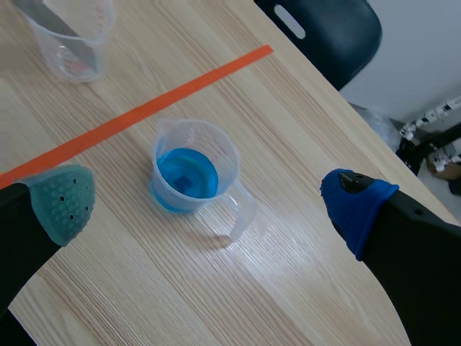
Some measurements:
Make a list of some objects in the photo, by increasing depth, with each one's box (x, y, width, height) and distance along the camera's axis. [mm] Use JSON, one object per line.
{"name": "clear plastic cup", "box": [22, 0, 93, 81], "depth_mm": 287}
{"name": "orange tape strip", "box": [0, 45, 273, 143], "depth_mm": 318}
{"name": "clear plastic measuring cup", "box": [151, 119, 106, 122], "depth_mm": 347}
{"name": "blue liquid", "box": [156, 148, 62, 65], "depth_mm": 360}
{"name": "dark blue chair", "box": [254, 0, 128, 90], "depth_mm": 647}

